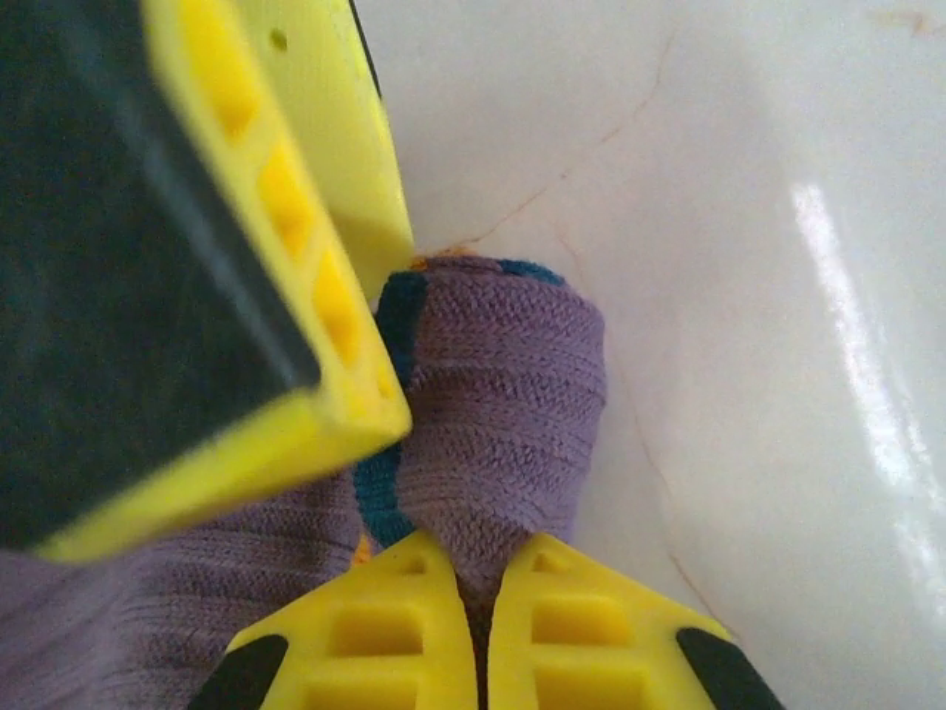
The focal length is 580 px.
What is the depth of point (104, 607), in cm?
12.2
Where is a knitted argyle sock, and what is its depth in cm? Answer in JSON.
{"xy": [494, 346], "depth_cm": 8.8}
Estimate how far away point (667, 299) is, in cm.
11.6
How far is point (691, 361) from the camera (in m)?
0.112
